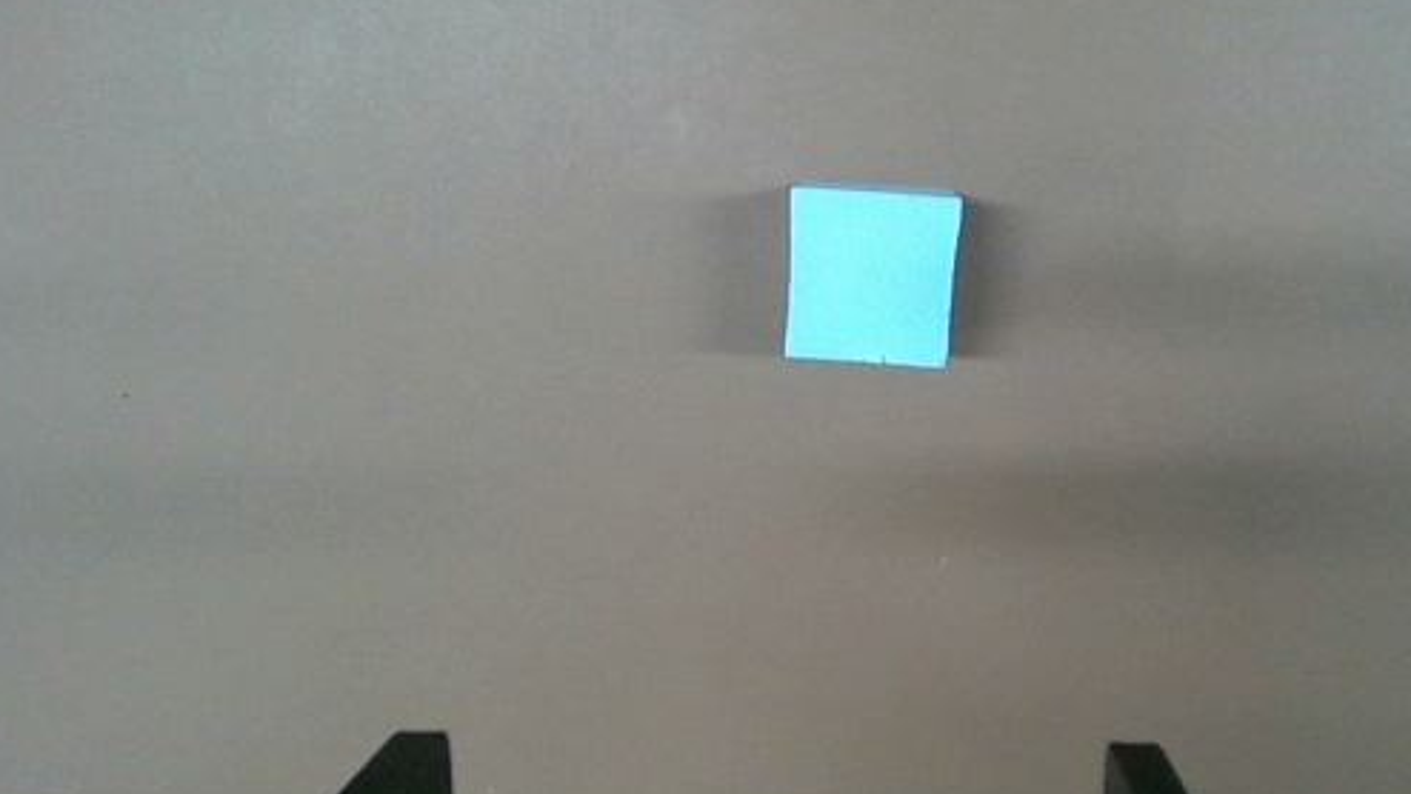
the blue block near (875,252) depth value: 39 cm
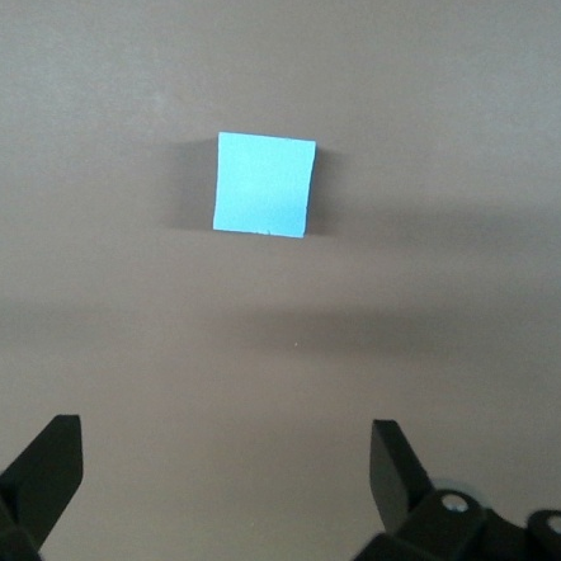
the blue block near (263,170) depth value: 30 cm
